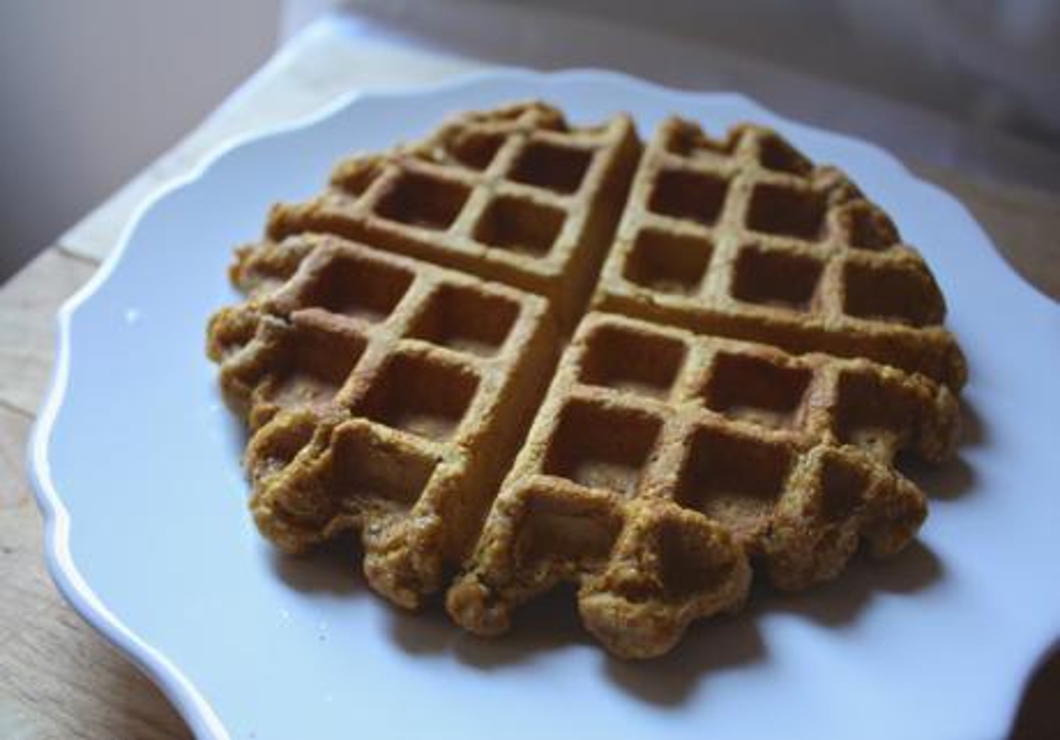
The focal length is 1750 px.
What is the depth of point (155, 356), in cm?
42.6
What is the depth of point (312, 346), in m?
0.415
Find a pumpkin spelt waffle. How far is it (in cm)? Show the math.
Position in the image: (639, 395)
Edges: (210, 353), (957, 381)
Size in the image = sqrt((957 - 210)^2 + (381 - 353)^2) = 748 px
Real size: about 17.5 cm
Distance from the camera = focal length * real size / size in the image = 1750 * 17.5 / 748 = 40.9 cm
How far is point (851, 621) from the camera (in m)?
0.366
